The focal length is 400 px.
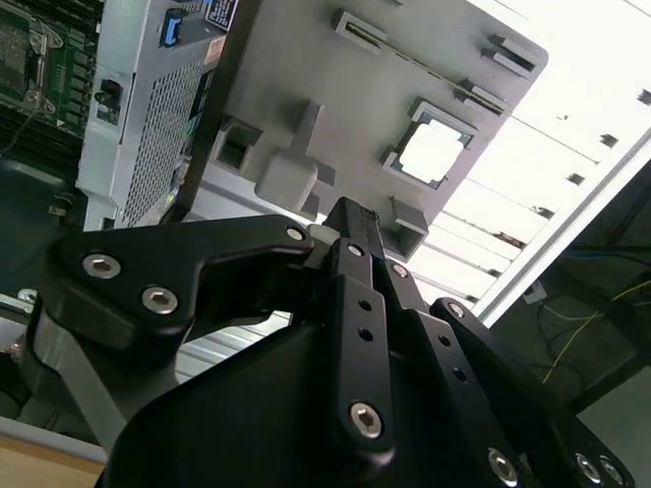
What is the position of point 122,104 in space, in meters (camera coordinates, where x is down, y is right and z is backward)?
(-0.063, -0.092, -0.182)

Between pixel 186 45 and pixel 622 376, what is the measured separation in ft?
6.563

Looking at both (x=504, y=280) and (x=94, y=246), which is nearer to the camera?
(x=94, y=246)

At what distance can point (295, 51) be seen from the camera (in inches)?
12.39

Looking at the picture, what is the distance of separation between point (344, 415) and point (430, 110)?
0.305 metres

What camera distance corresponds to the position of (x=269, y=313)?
11.0 centimetres

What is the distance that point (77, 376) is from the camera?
0.226ft

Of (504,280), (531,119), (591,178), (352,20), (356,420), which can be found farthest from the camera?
(504,280)

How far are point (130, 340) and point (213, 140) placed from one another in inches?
12.02

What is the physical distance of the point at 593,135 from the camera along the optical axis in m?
0.345

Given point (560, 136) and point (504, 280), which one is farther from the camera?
point (504, 280)

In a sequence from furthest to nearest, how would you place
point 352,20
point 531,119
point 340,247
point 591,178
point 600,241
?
1. point 600,241
2. point 591,178
3. point 531,119
4. point 352,20
5. point 340,247

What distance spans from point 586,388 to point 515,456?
2032 mm

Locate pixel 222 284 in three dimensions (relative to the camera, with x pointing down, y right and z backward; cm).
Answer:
(1.0, -2.4, -9.6)

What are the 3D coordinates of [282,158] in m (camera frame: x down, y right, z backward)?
(-0.046, -0.023, -0.219)

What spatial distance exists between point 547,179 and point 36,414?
2.225 m

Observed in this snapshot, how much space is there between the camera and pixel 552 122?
0.341 meters

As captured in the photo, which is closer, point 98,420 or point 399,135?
point 98,420

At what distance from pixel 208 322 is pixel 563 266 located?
1497mm

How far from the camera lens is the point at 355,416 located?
2.46 inches

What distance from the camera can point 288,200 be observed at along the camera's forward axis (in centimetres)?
22.9

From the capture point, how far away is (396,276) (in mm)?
123

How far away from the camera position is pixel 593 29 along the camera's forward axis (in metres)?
0.304
